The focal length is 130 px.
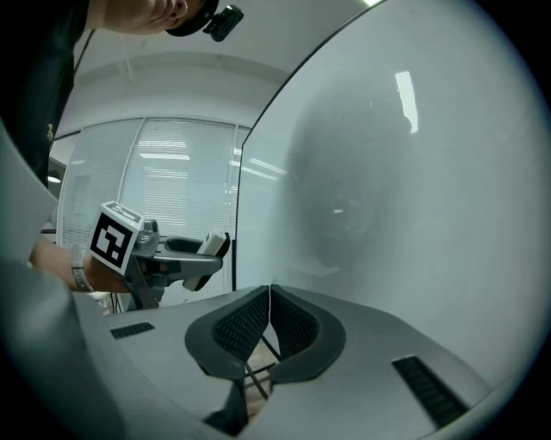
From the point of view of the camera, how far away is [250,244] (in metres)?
0.486

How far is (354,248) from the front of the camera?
0.515 ft

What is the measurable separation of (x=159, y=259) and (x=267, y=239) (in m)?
0.272

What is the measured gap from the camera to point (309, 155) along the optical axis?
9.54 inches

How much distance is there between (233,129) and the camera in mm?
1300

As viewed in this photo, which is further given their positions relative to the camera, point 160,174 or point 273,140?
point 160,174

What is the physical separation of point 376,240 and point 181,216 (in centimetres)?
142.6

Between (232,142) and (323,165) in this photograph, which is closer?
(323,165)

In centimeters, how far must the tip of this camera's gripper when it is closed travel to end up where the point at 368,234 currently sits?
13.3

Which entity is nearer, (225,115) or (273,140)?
(273,140)

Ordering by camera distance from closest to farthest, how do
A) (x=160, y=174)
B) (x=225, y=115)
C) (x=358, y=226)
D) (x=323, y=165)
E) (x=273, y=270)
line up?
(x=358, y=226), (x=323, y=165), (x=273, y=270), (x=160, y=174), (x=225, y=115)

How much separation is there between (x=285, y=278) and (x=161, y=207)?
4.513 ft

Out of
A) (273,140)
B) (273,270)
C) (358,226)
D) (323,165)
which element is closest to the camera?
(358,226)

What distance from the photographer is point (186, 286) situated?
0.577ft

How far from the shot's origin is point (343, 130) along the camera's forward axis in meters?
0.173

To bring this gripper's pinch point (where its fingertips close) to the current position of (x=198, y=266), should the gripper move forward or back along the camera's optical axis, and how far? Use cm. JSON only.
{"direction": "forward", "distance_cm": 5.3}

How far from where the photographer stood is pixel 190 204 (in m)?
1.147

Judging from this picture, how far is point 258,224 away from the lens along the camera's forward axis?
43.5 centimetres

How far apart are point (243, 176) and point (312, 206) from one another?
0.523m

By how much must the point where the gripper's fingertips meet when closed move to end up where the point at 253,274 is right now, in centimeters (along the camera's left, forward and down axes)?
(7.2, 34.4, 15.0)

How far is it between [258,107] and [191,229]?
1.734 meters

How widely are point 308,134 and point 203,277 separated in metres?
0.336

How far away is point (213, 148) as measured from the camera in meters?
1.225

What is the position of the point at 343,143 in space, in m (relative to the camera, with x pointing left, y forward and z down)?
(-0.107, 0.176, -0.120)

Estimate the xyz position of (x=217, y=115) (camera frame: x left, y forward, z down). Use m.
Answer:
(0.682, 1.218, -1.226)

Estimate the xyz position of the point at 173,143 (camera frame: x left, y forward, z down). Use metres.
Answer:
(1.072, 1.045, -0.805)

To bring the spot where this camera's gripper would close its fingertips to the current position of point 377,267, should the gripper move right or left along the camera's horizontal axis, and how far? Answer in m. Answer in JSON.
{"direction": "right", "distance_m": 0.129}
